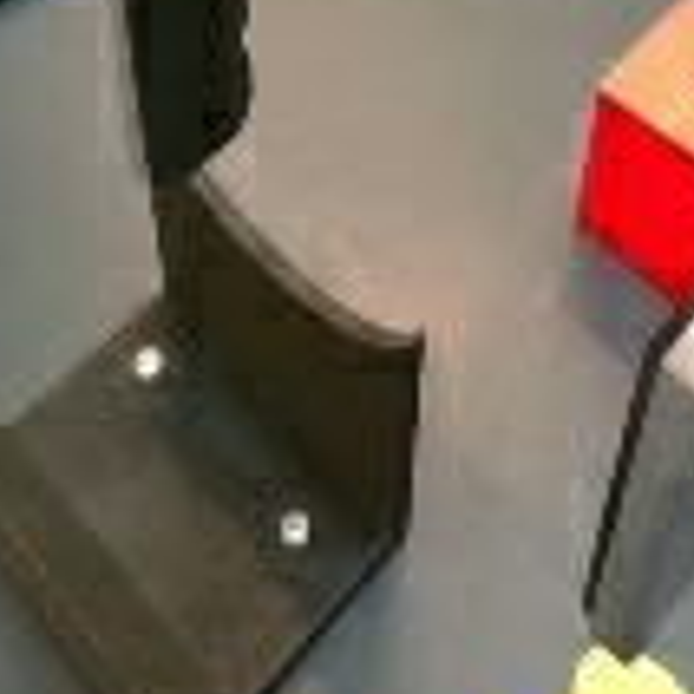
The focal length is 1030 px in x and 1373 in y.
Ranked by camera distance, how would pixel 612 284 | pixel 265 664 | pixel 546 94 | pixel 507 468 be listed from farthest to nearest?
pixel 546 94, pixel 612 284, pixel 507 468, pixel 265 664

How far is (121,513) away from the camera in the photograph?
33.6 centimetres

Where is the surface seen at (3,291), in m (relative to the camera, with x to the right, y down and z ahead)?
(-0.132, -0.015, 0.396)

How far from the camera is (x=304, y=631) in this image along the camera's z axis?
0.315 m

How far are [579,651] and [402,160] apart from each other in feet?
0.599

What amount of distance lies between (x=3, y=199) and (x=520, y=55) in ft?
0.753

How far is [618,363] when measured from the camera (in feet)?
1.255

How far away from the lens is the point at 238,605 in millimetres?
319

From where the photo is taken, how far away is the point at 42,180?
428 mm

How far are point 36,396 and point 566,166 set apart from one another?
8.87 inches

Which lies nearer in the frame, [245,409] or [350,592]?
[350,592]

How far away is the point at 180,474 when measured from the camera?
13.58 inches

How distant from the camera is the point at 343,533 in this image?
0.334 meters

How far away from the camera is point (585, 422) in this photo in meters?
0.368

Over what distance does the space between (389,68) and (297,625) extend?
0.221 metres

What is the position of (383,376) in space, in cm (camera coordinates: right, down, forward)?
(1.1, 0.7, 30.1)

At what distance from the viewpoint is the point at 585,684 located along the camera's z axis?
20.4 cm

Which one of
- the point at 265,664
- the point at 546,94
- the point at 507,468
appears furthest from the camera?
the point at 546,94

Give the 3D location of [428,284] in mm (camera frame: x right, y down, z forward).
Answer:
(32, -17, 401)

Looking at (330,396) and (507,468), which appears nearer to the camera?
(330,396)
